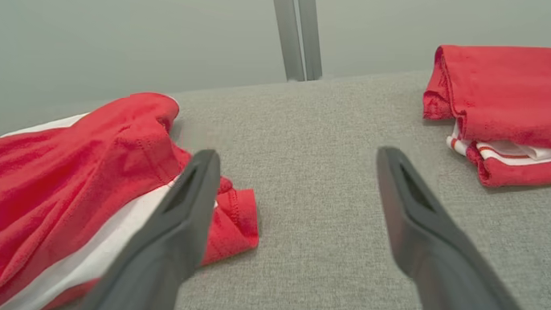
distance camera to the spot at column 272, row 131 ... 38.2 centimetres.
distance camera to the spot at column 461, row 10 ... 69.1 centimetres.
distance camera to the spot at column 460, row 60 ... 35.4 centimetres.
distance camera to the spot at column 349, row 34 ... 74.2 centimetres.
distance camera to the spot at column 262, row 192 ... 30.6 centimetres.
distance camera to the spot at column 471, row 299 ... 6.8 centimetres.
Euclidean the spot at column 471, row 299–the spot at column 460, row 60 ... 33.5 centimetres.
